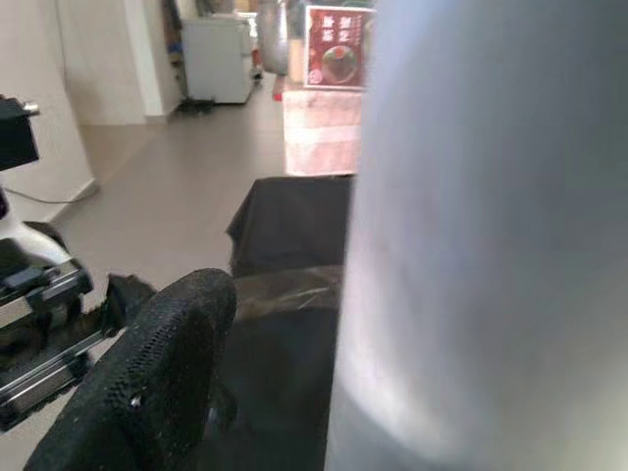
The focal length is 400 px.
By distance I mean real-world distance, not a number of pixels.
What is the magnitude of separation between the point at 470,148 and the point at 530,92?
0.47 inches

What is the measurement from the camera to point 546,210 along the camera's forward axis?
0.207ft

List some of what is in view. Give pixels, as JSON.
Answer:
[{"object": "leg", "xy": [491, 246]}]

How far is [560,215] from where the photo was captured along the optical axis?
0.06 meters

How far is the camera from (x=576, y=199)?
2.41 inches

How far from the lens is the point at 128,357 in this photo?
0.06 metres

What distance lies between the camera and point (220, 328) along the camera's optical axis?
8.1cm

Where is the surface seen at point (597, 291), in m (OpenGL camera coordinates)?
(0.045, -0.010, -0.063)

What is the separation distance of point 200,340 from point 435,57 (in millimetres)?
67

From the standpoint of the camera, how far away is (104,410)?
0.06 meters

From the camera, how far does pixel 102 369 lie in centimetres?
6.0

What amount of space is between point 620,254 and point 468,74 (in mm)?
37

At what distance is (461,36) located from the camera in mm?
66

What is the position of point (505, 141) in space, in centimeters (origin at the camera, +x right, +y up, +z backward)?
(3.1, 1.5, -6.4)
